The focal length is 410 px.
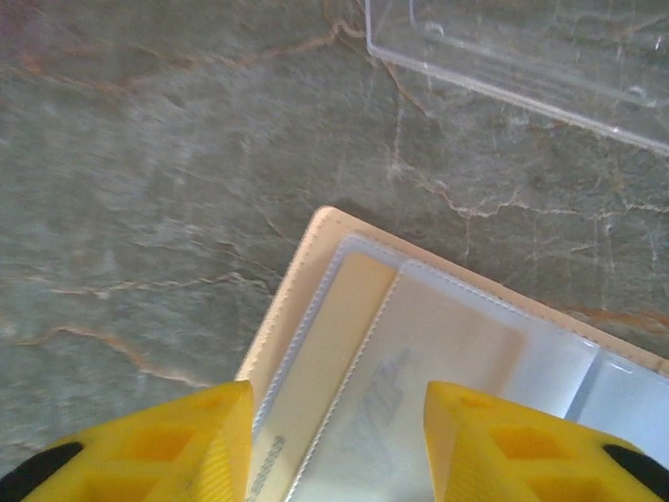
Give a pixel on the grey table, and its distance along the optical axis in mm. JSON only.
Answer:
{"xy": [136, 157], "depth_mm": 146}

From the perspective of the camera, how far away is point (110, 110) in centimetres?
15.0

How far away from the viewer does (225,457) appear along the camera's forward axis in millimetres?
72

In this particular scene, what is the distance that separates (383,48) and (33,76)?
0.14 meters

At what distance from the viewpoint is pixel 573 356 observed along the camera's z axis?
0.11 meters

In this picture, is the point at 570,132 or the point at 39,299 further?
the point at 39,299

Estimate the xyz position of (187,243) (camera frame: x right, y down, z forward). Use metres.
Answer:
(-0.051, -0.002, 0.138)

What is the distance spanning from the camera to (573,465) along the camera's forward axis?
59 millimetres

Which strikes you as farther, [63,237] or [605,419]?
[63,237]

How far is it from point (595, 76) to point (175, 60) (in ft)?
0.46

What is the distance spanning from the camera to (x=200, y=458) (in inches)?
2.38

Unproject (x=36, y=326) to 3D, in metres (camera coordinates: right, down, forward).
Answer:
(-0.108, 0.028, 0.145)

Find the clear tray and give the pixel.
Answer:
(523, 53)

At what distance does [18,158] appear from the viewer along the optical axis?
15.5 centimetres

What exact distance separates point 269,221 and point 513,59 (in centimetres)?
9.2

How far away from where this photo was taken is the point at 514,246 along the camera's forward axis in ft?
0.39

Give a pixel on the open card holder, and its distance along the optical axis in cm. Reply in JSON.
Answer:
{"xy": [418, 335], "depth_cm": 11.9}

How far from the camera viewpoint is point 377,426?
0.387ft

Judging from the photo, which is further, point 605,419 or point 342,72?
point 342,72

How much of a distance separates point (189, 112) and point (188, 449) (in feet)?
0.39
